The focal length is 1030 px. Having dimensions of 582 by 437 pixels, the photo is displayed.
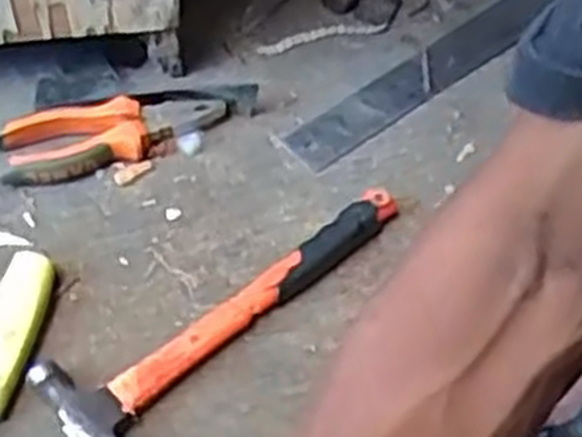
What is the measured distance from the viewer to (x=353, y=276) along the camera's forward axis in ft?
2.190

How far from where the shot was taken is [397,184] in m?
0.719

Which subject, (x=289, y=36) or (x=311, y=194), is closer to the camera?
(x=311, y=194)

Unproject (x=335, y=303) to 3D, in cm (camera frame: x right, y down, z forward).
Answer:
(2.7, 5.4, 65.7)

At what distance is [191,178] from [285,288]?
0.114 m

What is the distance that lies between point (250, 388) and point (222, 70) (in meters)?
0.267

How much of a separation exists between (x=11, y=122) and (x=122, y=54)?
10.0 centimetres

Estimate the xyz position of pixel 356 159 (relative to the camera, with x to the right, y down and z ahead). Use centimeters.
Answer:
(4.3, -4.0, 73.6)

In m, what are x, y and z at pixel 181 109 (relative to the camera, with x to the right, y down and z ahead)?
(-0.077, -0.076, 0.727)

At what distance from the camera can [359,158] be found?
0.735 metres

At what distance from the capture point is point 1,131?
2.304 feet

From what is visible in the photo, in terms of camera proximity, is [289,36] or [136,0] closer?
[136,0]

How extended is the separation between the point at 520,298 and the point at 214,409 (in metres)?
0.254

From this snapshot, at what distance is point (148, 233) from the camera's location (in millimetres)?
679

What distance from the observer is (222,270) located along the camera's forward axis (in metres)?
0.665

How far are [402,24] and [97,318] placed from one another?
34.1cm

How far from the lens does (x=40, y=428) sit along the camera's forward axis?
58.2cm

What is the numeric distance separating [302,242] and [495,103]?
7.20 inches

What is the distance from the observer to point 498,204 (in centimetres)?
39.3

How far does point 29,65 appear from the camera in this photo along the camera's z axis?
0.735 m
